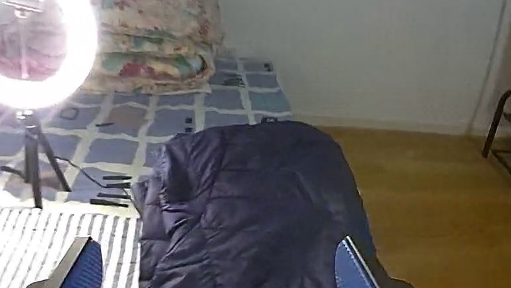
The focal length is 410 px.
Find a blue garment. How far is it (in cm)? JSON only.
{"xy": [247, 209], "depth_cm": 49.5}
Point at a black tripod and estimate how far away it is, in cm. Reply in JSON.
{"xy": [35, 138], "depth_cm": 67.7}
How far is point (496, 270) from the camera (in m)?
1.002
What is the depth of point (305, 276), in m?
0.419
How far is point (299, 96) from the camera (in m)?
1.773
